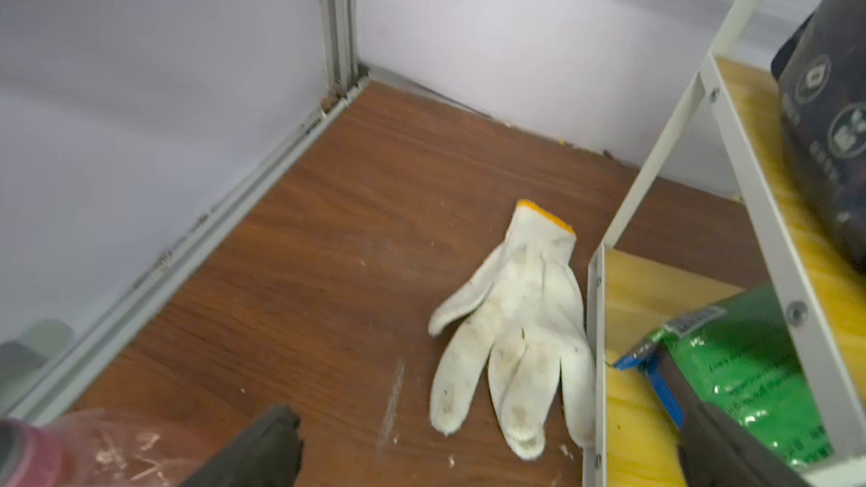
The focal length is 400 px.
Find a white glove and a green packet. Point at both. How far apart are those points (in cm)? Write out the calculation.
White glove: at (521, 295), depth ≈ 32.6 cm
Green packet: at (727, 345), depth ≈ 23.2 cm
Difference in the image plane ≈ 11.1 cm
Depth difference = 32.6 - 23.2 = 9.4 cm
Distance = √(difference in the image plane² + depth difference²) = √(11.1² + 9.4²) = 14.5 cm
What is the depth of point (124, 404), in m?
0.244
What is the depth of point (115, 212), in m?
0.302
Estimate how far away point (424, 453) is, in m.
0.256
